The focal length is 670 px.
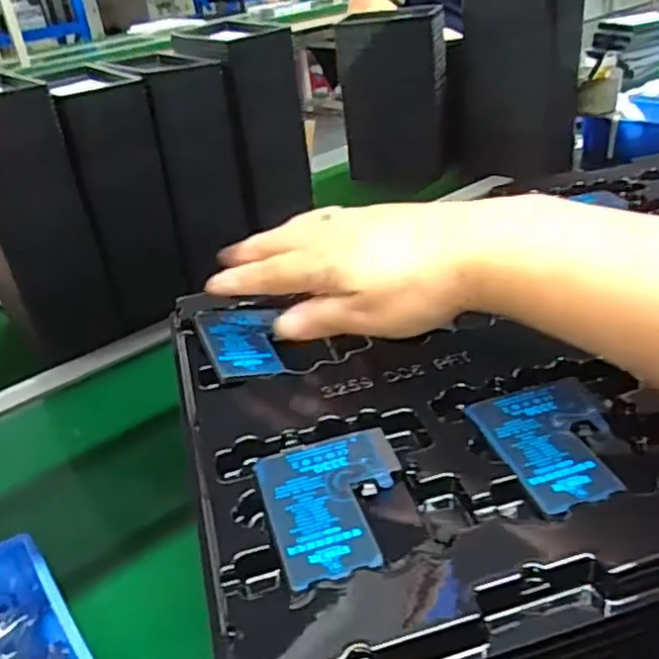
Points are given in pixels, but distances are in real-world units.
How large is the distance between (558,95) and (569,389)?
35.04 inches

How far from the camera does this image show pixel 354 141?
1205 millimetres

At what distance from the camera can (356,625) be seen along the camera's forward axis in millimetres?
253

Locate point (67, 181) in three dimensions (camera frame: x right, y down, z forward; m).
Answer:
(-0.277, -0.157, 0.718)

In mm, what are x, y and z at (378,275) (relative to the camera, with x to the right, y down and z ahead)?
(21, -24, 296)

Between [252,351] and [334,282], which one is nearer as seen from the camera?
[334,282]

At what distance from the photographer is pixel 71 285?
2.476 feet

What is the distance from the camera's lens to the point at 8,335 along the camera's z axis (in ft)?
2.801

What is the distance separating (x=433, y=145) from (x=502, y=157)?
12.0 centimetres

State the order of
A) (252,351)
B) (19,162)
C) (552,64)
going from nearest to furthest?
(252,351) → (19,162) → (552,64)

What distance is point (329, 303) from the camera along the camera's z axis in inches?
12.61

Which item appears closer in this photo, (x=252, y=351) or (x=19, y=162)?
(x=252, y=351)

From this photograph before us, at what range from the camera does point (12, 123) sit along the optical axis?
2.148ft

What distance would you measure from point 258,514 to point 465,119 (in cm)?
106.4

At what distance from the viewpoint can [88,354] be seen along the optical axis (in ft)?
2.548

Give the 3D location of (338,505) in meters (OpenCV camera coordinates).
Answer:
(0.004, 0.071, 0.272)

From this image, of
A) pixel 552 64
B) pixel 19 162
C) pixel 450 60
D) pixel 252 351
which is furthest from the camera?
pixel 450 60

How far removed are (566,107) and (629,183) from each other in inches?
25.33

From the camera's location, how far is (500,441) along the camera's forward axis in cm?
29.3

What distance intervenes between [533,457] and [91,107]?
0.608 meters

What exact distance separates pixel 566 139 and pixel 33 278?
87.5cm

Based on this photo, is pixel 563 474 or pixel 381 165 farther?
pixel 381 165

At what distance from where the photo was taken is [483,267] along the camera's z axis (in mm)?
274
